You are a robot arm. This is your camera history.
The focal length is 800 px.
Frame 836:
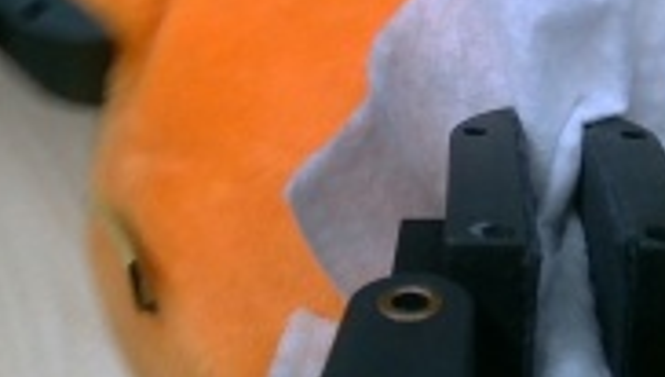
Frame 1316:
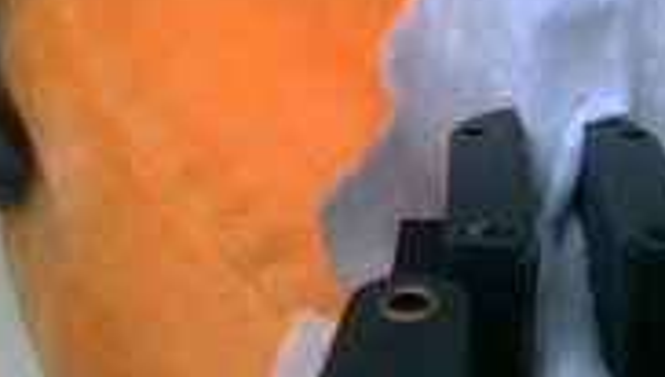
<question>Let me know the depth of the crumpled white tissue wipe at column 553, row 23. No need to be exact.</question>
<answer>10 cm from the camera.</answer>
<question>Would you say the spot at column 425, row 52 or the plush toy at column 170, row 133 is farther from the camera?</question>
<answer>The plush toy at column 170, row 133 is the more distant one.</answer>
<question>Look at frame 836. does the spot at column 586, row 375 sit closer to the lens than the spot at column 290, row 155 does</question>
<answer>yes</answer>
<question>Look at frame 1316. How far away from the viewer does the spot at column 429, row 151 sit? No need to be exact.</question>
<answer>It's about 11 cm away.</answer>
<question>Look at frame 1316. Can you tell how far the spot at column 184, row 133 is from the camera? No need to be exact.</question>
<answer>Close to 13 cm.</answer>
